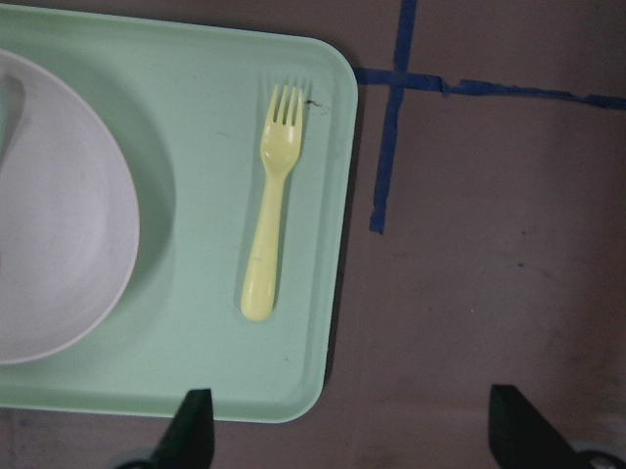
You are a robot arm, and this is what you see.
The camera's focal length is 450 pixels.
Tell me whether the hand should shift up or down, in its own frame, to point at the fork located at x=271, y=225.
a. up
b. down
a
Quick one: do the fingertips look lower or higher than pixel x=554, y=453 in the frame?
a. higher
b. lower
a
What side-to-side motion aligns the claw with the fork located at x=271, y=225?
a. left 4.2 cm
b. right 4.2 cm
a
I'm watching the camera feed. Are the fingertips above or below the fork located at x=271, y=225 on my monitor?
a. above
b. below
b
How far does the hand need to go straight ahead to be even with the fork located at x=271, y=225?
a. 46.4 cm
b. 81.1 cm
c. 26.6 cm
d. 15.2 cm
d
